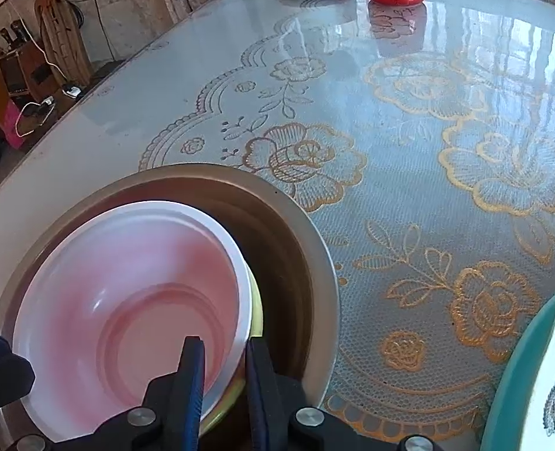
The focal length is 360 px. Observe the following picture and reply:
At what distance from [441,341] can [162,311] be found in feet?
0.474

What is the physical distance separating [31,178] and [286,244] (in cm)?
32.5

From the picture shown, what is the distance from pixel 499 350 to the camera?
146mm

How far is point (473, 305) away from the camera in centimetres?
16.4

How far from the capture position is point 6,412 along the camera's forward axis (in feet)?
0.369

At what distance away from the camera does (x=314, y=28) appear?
402mm

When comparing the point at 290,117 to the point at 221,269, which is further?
the point at 290,117

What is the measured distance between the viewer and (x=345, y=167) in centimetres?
23.9

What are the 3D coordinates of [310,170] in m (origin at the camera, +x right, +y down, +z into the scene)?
(0.023, -0.037, 0.243)

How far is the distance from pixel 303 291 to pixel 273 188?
0.052 m

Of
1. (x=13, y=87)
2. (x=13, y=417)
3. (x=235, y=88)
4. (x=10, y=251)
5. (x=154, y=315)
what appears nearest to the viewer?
(x=13, y=417)

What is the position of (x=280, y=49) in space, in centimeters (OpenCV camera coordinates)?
(0.9, -20.1, 37.6)

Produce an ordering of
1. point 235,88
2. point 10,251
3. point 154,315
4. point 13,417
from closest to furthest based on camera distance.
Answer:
1. point 13,417
2. point 154,315
3. point 10,251
4. point 235,88

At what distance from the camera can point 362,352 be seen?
161 mm

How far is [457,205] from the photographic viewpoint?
0.671 ft

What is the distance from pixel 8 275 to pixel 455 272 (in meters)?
0.325

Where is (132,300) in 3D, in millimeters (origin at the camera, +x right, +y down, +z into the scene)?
(-77, 40, 178)

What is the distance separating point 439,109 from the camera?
0.870 ft

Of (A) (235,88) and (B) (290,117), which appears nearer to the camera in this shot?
(B) (290,117)

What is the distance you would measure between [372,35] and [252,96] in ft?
0.584

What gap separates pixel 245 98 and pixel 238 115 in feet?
0.089

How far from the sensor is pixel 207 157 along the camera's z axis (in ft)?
0.894

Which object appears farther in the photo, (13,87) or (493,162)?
(13,87)
